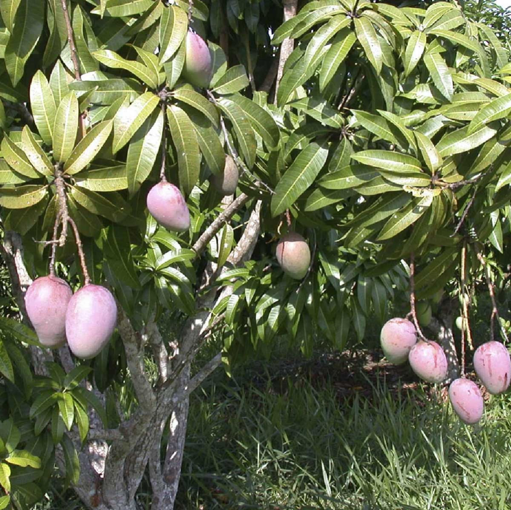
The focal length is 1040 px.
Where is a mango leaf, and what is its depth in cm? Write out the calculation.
Pixel: (185, 146)
Opposite edges: (174, 104), (191, 190)
Size in pixels = sqrt((191 - 174)^2 + (190 - 104)^2) = 88 px
Physical size ≈ 15.3 cm
Depth = focal length * physical size / size in pixels = 1040 * 15.3 / 88 = 180.8 cm
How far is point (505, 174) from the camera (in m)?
1.892
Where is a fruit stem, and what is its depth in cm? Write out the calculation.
Pixel: (491, 295)
Opposite edges: (475, 243), (506, 341)
Size in pixels = sqrt((506 - 475)^2 + (341 - 243)^2) = 103 px
Physical size ≈ 19.8 cm
Depth = focal length * physical size / size in pixels = 1040 * 19.8 / 103 = 199.9 cm
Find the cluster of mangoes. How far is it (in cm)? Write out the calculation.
Pixel: (71, 315)
Opposite edges: (25, 295), (112, 331)
Size in pixels = sqrt((112 - 25)^2 + (331 - 295)^2) = 94 px
Physical size ≈ 15.2 cm
Depth = focal length * physical size / size in pixels = 1040 * 15.2 / 94 = 168.2 cm
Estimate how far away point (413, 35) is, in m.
2.150
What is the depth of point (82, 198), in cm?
181.4
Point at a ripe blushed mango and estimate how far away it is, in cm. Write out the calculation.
Pixel: (90, 320)
Opposite edges: (82, 358), (97, 285)
Size in pixels = sqrt((97 - 82)^2 + (358 - 285)^2) = 75 px
Physical size ≈ 12.0 cm
Depth = focal length * physical size / size in pixels = 1040 * 12.0 / 75 = 166.4 cm
